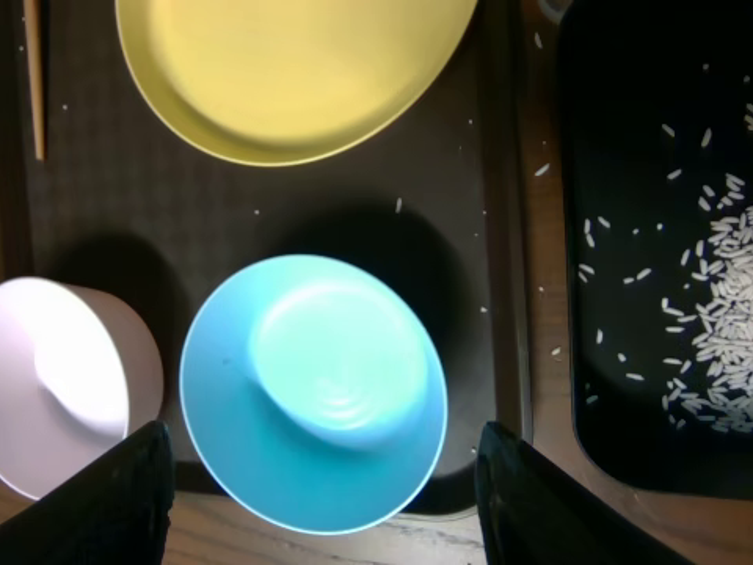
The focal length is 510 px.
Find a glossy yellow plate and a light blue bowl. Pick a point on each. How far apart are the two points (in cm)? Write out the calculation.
Glossy yellow plate: pixel (276, 79), depth ≈ 25.7 cm
Light blue bowl: pixel (314, 379), depth ≈ 26.1 cm
Difference across the image ≈ 15.3 cm
Depth difference = 26.1 - 25.7 = 0.4 cm
Distance = √(difference across the image² + depth difference²) = √(15.3² + 0.4²) = 15.3 cm
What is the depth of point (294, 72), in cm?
25.4
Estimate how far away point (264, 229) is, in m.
0.266
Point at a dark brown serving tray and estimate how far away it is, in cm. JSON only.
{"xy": [157, 217], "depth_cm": 28.8}
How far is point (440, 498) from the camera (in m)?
0.242
